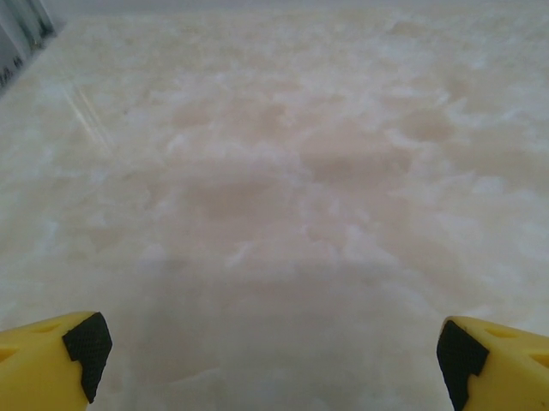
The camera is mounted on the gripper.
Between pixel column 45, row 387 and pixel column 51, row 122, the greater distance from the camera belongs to pixel column 51, row 122.
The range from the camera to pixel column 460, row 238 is 0.18 meters.
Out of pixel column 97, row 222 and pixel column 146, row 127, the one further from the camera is pixel column 146, row 127.
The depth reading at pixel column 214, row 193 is 0.21 meters.
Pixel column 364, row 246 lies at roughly 0.18 meters from the camera.
